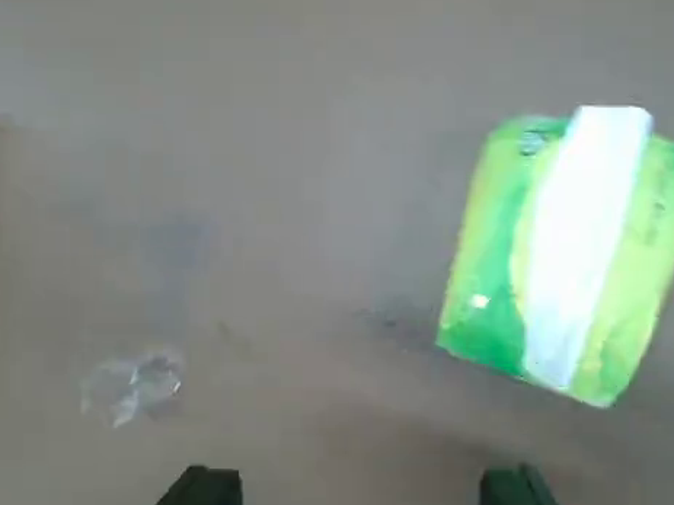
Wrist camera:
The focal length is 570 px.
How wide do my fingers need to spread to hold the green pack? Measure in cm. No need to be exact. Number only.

11

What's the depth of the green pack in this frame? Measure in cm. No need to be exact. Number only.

26

